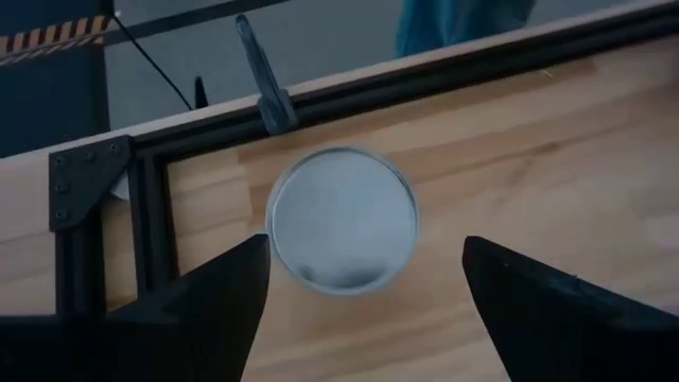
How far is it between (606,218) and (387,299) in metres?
0.169

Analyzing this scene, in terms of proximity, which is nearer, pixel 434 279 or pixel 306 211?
pixel 306 211

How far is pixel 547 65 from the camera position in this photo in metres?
0.280

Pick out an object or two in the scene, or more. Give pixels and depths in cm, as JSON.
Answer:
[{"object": "black frame rail", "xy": [317, 96], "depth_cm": 26.5}]

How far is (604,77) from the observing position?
0.908 feet

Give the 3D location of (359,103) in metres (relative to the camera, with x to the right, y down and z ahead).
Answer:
(0.013, -0.071, 0.267)

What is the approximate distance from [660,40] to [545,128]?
0.133 meters

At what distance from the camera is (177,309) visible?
0.197 feet

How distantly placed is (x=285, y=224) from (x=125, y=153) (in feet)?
0.564

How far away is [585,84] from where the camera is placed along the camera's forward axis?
0.905ft

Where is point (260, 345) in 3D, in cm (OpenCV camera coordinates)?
(-5.6, 10.4, 23.4)

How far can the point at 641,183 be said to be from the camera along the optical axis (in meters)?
0.251

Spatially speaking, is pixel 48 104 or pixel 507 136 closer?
pixel 507 136

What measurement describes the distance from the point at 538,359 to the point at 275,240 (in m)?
0.116

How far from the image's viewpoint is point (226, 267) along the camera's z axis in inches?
3.08

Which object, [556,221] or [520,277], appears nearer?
[520,277]

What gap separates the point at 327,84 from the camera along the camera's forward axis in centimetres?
27.4

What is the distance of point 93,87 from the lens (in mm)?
1164
